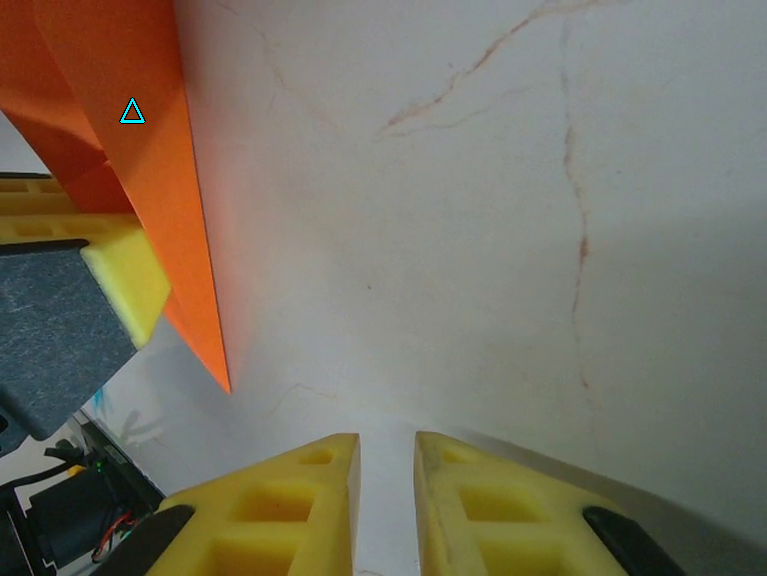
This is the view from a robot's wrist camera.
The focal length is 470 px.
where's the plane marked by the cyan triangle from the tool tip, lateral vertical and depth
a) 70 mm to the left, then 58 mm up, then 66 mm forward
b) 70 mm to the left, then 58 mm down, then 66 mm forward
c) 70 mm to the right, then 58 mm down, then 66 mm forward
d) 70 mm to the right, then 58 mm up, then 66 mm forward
a
